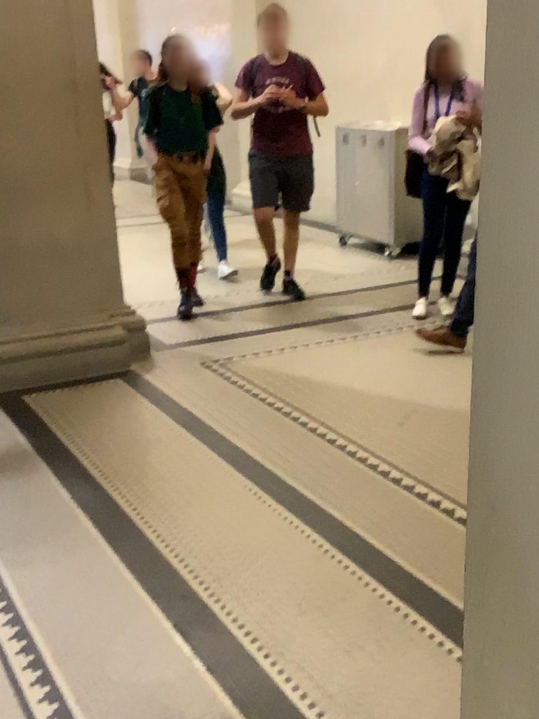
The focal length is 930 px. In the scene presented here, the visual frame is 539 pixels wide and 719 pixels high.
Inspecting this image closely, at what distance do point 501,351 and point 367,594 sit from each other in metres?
1.83

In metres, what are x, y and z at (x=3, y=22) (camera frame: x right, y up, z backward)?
(-1.20, 1.52, -4.39)

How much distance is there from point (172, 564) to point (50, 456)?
1135 mm

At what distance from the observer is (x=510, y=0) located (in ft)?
2.94

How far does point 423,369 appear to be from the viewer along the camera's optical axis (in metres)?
4.70

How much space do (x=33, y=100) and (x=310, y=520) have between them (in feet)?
8.40

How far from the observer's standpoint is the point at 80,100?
183 inches

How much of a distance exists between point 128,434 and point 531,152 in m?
3.31

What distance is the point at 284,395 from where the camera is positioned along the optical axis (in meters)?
4.42

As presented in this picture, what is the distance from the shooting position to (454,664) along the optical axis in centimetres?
235

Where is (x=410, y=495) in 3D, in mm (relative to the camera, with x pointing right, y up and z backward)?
(510, -490, -3313)

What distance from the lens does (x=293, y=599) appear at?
2675 mm

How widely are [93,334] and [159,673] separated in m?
2.77

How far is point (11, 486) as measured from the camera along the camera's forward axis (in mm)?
3575

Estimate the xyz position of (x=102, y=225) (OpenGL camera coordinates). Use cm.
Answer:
(-85, 68, -486)

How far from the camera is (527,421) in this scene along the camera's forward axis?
95cm

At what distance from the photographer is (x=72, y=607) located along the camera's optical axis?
2.70 metres
